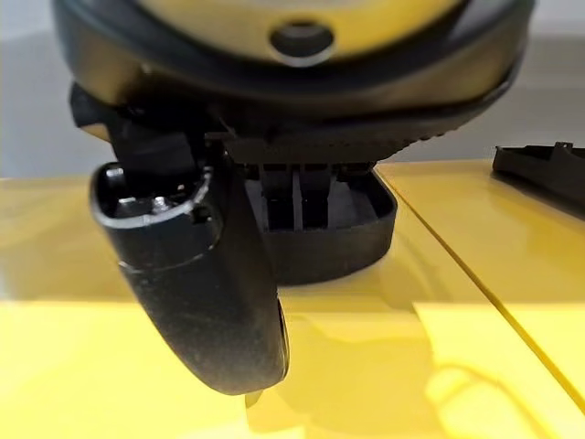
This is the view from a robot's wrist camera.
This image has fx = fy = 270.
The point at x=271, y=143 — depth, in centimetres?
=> 6.2
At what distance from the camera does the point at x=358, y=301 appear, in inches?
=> 5.7
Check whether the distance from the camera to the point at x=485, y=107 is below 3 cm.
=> no
